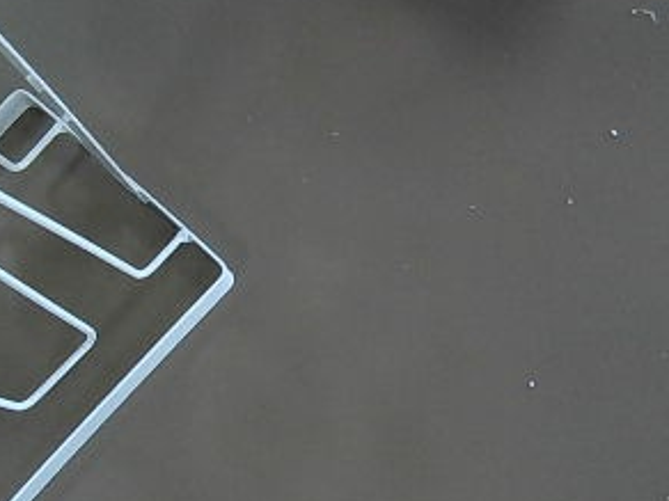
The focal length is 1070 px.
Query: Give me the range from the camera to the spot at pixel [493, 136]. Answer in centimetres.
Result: 45.0 centimetres
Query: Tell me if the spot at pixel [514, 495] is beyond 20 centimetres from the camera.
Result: yes
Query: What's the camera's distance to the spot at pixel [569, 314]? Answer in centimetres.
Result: 42.3 centimetres
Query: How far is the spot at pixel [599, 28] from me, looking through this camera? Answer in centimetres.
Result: 45.9 centimetres
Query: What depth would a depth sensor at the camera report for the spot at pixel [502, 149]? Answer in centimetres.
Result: 44.8 centimetres
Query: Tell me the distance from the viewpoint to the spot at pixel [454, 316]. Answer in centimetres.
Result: 42.8 centimetres
